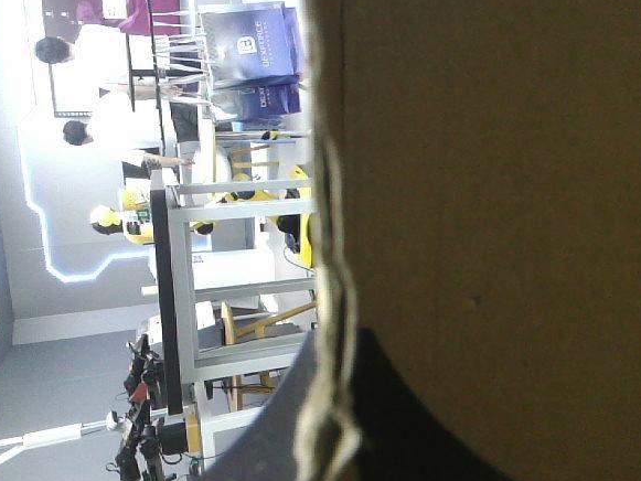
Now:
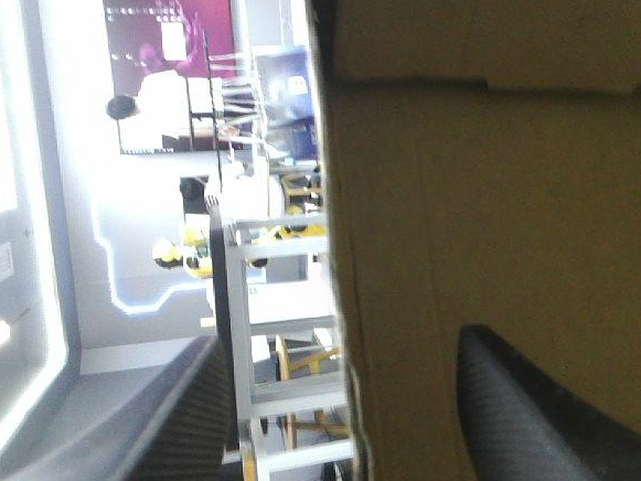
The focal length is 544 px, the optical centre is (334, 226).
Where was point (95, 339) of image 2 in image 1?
[28, 308]
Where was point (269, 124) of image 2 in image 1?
[215, 84]
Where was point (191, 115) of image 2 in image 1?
[131, 72]
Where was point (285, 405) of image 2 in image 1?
[230, 368]
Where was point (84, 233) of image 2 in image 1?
[14, 197]
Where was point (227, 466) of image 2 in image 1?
[170, 428]
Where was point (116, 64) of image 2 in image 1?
[50, 19]
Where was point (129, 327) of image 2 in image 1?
[65, 296]
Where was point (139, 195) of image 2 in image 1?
[75, 158]
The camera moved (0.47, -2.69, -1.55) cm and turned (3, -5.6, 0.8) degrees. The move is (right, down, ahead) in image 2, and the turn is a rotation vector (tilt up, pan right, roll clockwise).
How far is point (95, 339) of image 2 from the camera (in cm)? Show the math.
Same point in image 1: (28, 308)
Lens distortion: small
With the camera's turn undone = (28, 308) rotated by (-3, 5.6, -0.8) degrees = (93, 336)
Shift in y = 336 - 339 = -3 px, too small to triangulate
Estimated depth ≈ 533.2 cm
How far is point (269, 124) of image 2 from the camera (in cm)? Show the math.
Same point in image 1: (215, 84)
Lens distortion: small
With the camera's turn undone = (215, 84) rotated by (-3, 5.6, -0.8) degrees = (269, 117)
Shift in y = 117 - 124 = -7 px, too small to triangulate
Estimated depth ≈ 217.0 cm
